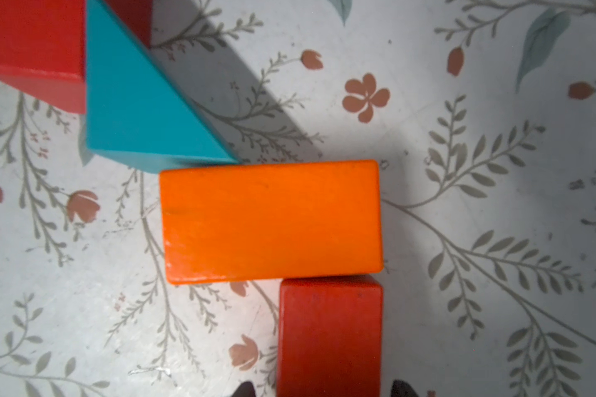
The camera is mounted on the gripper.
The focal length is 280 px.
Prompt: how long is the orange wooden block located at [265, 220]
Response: About 2.3 inches.

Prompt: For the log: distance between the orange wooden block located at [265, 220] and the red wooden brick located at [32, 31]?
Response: About 3.0 inches.

